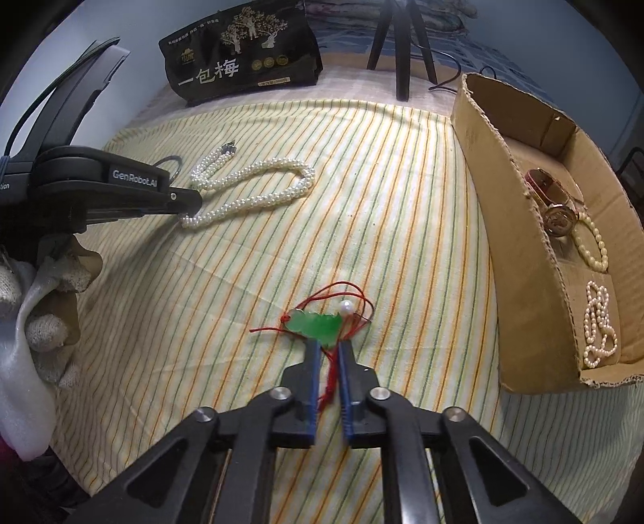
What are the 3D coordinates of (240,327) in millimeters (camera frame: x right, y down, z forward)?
(-47, 26, 132)

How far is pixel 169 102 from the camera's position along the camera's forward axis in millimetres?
328

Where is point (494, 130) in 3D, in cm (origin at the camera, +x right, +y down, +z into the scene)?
(9.7, -8.4, 9.6)

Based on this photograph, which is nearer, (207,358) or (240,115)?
(207,358)

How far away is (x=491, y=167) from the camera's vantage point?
11.3 centimetres

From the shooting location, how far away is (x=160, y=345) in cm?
13.3

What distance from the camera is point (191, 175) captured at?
0.618 ft

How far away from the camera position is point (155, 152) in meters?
0.23

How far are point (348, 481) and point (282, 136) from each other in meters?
0.26

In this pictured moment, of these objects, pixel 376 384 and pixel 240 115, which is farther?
pixel 240 115

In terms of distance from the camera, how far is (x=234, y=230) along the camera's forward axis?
16.1 centimetres

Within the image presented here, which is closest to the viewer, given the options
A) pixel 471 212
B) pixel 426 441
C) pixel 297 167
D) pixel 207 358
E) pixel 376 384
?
pixel 426 441

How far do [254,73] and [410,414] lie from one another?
394 millimetres

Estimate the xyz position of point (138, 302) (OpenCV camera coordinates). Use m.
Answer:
(-0.139, 0.017, 0.147)

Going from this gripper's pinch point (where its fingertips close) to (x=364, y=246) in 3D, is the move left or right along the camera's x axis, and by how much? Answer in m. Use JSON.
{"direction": "right", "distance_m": 0.023}

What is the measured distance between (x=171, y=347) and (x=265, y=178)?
0.14m

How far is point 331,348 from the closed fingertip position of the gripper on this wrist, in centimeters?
0.8

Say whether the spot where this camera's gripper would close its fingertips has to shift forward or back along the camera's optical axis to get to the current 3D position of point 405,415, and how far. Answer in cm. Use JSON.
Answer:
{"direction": "back", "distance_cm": 6.5}

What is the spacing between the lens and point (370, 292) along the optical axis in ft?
0.44

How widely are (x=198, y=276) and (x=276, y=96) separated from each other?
258 mm

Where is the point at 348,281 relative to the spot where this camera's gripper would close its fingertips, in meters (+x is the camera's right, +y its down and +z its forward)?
(0.012, -0.036, 0.007)

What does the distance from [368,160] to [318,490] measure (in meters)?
0.22

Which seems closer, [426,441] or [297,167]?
[426,441]

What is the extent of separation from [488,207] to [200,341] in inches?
7.83

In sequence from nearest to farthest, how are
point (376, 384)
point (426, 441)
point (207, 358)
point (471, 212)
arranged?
1. point (426, 441)
2. point (376, 384)
3. point (207, 358)
4. point (471, 212)

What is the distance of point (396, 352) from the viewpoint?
11.8 centimetres

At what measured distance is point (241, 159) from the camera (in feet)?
0.64
